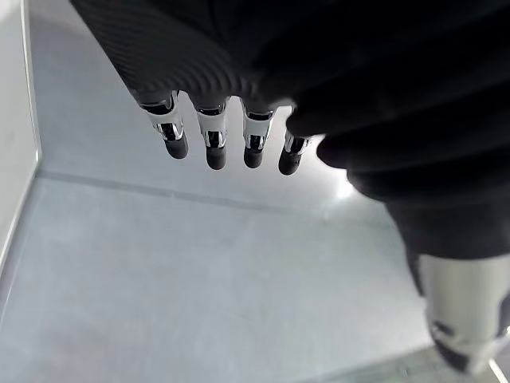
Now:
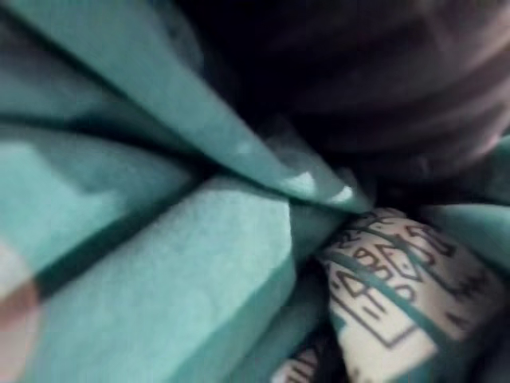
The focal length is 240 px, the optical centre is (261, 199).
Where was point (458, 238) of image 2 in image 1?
out of view
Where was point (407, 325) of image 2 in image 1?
out of view
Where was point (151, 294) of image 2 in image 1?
out of view
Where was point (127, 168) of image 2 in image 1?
out of view
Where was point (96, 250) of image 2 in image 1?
out of view
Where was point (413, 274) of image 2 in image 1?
out of view
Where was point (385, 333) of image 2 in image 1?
out of view
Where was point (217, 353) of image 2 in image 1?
out of view
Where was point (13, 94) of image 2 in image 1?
out of view
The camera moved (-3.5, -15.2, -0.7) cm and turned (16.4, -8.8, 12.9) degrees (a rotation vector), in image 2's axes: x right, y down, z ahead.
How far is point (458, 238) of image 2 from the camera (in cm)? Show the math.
In image 1: out of view, so can't triangulate
Depth by eye ≈ 6.5 cm
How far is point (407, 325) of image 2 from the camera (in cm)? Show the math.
In image 1: out of view, so can't triangulate
Depth by eye ≈ 5.3 cm
